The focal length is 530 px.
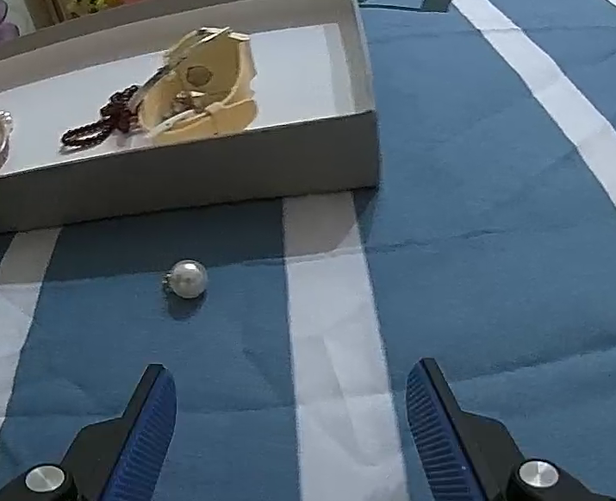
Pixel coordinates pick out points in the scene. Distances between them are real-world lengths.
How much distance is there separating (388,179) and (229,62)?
0.112 m

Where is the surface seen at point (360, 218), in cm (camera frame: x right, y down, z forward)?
(2.0, -1.2, 20.1)

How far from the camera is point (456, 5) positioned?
340 mm

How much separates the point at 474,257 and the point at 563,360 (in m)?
0.049

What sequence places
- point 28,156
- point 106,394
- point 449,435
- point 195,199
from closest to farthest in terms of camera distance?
point 449,435 < point 106,394 < point 195,199 < point 28,156

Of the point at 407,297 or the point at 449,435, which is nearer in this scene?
the point at 449,435

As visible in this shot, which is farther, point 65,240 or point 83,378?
point 65,240

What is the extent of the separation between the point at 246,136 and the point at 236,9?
0.669 feet

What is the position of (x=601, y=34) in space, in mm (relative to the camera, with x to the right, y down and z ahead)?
(194, -139, 290)

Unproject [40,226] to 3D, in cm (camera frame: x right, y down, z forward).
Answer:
(-12.4, -1.1, 22.6)

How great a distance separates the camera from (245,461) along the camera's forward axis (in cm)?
14.0

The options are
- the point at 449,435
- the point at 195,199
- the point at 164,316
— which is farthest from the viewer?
the point at 195,199

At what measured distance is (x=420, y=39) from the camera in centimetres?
30.5

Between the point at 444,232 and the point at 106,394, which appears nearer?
the point at 106,394

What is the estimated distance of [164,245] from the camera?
0.207 m

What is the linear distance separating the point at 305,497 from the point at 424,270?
3.38 inches

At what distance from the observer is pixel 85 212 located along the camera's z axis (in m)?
0.219

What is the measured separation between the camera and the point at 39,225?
0.225 meters

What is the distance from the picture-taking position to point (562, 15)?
314 mm

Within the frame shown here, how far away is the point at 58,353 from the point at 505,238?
167 millimetres

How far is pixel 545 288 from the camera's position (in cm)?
16.4

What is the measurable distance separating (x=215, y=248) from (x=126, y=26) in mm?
248

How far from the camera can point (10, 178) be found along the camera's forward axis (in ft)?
0.664
